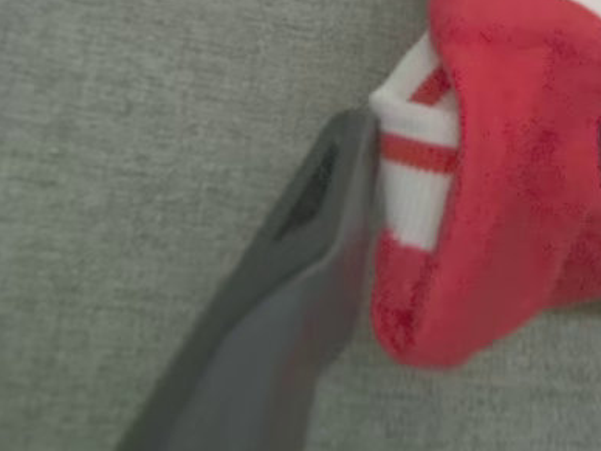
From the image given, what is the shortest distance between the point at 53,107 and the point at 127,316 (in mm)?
38

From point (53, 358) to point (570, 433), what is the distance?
0.283 feet

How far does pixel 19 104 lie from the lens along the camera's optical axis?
0.142 meters

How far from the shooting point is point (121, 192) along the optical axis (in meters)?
0.140

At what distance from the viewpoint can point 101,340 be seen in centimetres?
13.5

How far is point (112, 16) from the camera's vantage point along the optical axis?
0.147m

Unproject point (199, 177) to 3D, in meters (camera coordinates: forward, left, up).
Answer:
(0.142, 0.017, 0.009)

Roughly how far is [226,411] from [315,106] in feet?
0.270

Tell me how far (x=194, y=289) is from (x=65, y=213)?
24mm

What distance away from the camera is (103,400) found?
0.132m

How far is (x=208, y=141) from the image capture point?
14.3 centimetres

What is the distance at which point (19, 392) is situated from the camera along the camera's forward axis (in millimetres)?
132

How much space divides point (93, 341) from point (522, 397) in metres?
0.072

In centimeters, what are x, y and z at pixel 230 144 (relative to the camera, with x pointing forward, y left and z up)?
(14.3, 1.2, 1.5)

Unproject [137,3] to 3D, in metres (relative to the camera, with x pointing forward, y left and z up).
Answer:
(0.149, 0.030, 0.041)

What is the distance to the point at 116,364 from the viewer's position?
13.4 cm

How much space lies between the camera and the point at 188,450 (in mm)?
71
